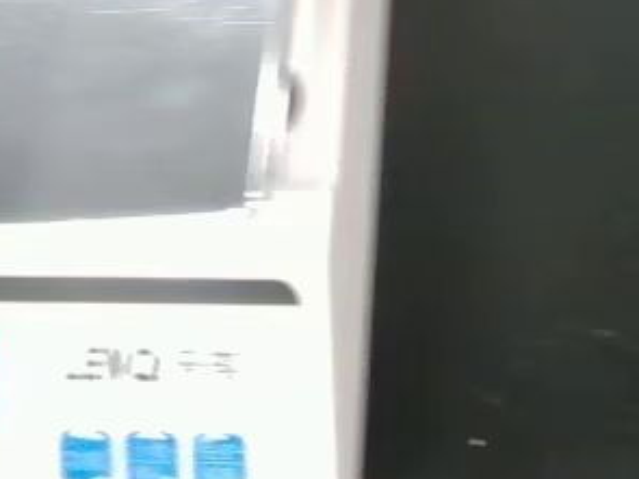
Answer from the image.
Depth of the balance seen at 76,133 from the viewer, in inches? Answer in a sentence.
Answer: Looking through the camera, the balance seen at 76,133 is about 12.4 in away.
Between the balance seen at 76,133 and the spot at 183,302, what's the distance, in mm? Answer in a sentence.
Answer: A string stretched from the balance seen at 76,133 to the spot at 183,302 would measure 46 mm.
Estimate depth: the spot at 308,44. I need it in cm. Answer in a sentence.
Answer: The distance between the lens and the spot at 308,44 is 31.4 cm.
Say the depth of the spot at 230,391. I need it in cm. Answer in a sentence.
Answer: The distance between the lens and the spot at 230,391 is 31.7 cm.
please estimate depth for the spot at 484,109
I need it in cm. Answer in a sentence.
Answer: From where the picture was taken, the spot at 484,109 is about 37.2 cm away.
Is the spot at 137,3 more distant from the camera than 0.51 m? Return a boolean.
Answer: False
